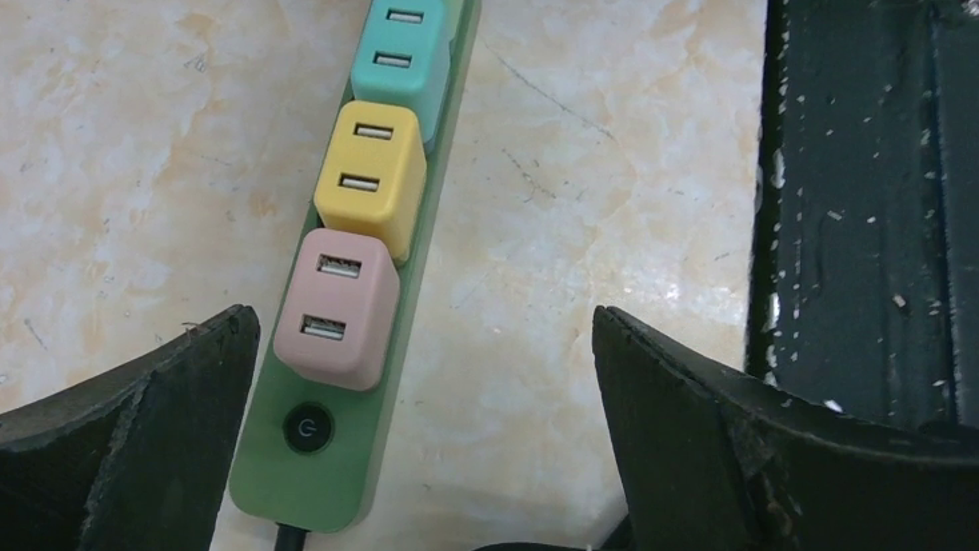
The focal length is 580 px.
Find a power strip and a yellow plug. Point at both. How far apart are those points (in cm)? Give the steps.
Power strip: at (316, 424), depth ~ 19.4 cm
Yellow plug: at (372, 175), depth ~ 17.3 cm
Offset across the image ~ 8.4 cm
Depth offset = 19.4 - 17.3 = 2.1 cm
Straight-line distance = sqrt(offset across the image**2 + depth offset**2) = sqrt(8.4**2 + 2.1**2) = 8.7 cm
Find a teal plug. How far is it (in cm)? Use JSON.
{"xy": [399, 71], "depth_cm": 18.4}
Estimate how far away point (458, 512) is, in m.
0.209
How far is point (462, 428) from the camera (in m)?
0.219
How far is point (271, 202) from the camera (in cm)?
25.8
